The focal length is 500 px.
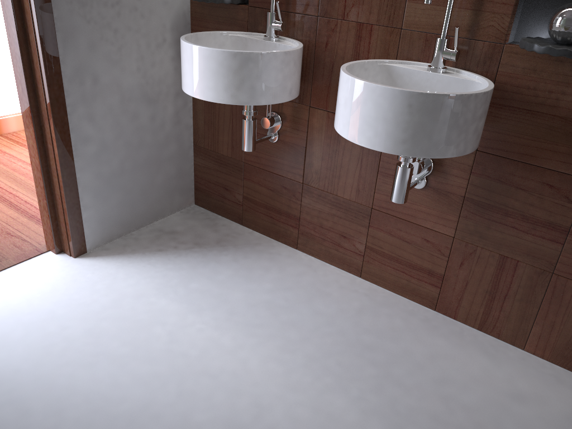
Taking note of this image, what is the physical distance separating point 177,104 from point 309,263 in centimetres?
90

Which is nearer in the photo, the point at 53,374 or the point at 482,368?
the point at 53,374

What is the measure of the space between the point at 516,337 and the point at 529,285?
0.21 meters

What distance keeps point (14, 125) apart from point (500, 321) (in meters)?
3.04

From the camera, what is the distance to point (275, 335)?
1671 millimetres

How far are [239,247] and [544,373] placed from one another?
1232mm

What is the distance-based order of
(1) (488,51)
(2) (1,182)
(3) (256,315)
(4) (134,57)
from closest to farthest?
(1) (488,51), (3) (256,315), (4) (134,57), (2) (1,182)

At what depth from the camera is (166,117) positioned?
84.3 inches

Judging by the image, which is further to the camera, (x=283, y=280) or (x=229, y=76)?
(x=283, y=280)

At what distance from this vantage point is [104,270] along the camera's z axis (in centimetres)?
194

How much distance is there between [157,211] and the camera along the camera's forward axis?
2.28 m

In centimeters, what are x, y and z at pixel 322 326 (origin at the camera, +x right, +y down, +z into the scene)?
(13, 39, 173)

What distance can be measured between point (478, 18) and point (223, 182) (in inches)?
50.6

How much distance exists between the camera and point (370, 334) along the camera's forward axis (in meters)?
1.71

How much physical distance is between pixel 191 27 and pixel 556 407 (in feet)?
6.29

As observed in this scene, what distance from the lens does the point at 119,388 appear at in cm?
143

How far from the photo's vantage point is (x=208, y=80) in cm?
156

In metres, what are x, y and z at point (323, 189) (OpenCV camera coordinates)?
(0.15, -0.10, 1.96)

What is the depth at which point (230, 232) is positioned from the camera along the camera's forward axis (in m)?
2.26

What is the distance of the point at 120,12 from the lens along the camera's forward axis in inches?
70.9

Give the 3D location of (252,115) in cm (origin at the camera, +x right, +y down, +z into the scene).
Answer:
(-12, -36, 182)

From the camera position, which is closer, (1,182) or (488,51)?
(488,51)

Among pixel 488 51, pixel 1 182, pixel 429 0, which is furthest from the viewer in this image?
pixel 1 182
